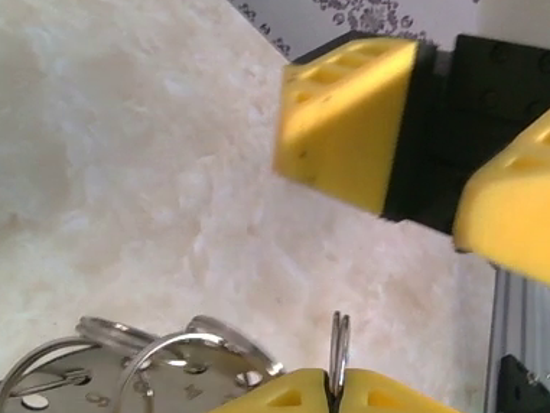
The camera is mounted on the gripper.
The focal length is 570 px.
[request] what is distance of the spot at pixel (537, 247) to the camera
(1) 384 millimetres (2) 58 millimetres (3) 109 millimetres (4) 205 millimetres
[reply] 3
[request] what is distance of the spot at pixel (166, 145) to the camera
(1) 903 millimetres (2) 430 millimetres
[reply] 2
[request] what is distance of the spot at pixel (253, 267) to the camera
(1) 411 millimetres (2) 224 millimetres
[reply] 1
[request] what is distance of the spot at pixel (462, 149) to the camera
(1) 295 millimetres (2) 188 millimetres (3) 120 millimetres (4) 464 millimetres
[reply] 2
